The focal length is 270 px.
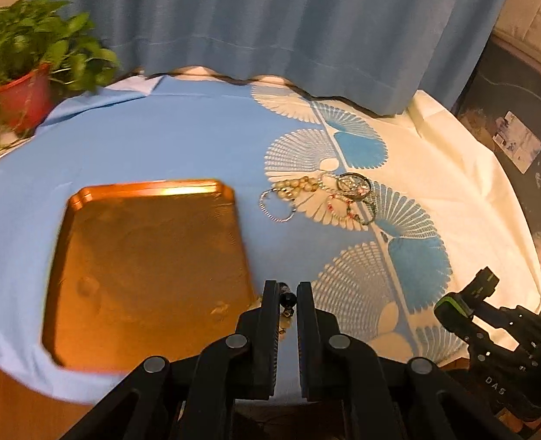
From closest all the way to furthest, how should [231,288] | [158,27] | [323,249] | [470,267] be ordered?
[231,288] < [323,249] < [470,267] < [158,27]

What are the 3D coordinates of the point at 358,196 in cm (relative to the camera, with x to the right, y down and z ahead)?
(15.0, -4.1, 43.8)

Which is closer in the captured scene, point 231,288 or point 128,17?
point 231,288

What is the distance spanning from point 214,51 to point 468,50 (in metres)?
0.701

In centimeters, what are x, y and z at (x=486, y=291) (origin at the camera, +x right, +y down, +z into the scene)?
(21.5, 7.3, 19.6)

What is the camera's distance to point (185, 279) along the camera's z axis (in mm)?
290

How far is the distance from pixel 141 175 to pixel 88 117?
23.1 cm

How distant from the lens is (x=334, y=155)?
19.89 inches

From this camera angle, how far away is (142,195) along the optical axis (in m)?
0.348

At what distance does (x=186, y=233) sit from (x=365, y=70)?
1.919ft

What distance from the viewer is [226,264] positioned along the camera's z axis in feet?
1.026

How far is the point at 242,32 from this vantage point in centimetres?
50.5

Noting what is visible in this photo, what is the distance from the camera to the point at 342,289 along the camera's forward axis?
321mm

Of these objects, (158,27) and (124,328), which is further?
(158,27)

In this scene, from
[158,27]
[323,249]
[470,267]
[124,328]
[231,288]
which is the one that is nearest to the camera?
[124,328]

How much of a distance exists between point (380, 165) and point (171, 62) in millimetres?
552

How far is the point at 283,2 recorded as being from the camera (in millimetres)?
471

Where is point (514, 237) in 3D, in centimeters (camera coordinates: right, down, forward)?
(62.1, 4.5, 46.9)

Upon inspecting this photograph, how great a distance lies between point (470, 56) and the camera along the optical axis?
19.18 inches

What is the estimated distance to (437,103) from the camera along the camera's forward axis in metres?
0.621

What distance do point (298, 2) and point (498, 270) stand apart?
0.757 metres

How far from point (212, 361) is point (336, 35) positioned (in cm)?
65.2
